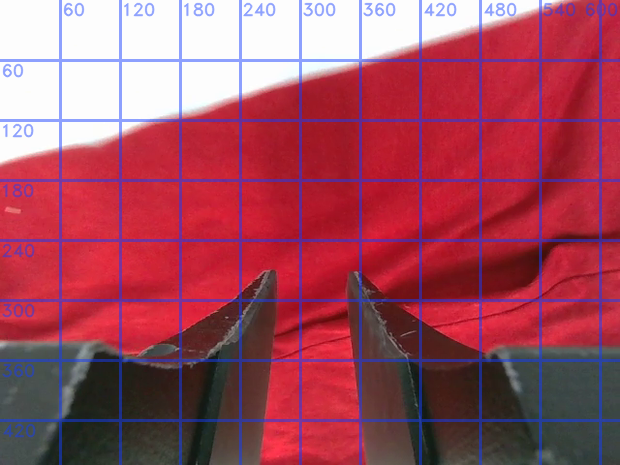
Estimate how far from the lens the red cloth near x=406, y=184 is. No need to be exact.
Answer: 17 cm.
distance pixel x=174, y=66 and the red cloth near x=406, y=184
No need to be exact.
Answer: 12 cm.
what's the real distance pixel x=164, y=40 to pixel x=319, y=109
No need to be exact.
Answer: 7 cm.
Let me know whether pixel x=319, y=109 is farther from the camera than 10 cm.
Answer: Yes.
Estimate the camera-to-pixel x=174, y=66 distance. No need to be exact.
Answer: 17 cm.
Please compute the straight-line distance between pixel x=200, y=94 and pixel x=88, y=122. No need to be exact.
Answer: 6 cm.
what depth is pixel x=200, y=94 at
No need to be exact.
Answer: 17 cm.
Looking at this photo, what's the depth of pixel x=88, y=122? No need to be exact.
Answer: 18 cm.
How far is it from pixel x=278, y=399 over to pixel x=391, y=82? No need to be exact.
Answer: 19 cm.
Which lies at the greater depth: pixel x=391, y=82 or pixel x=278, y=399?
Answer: Pixel x=278, y=399.
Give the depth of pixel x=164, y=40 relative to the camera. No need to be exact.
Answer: 16 cm.
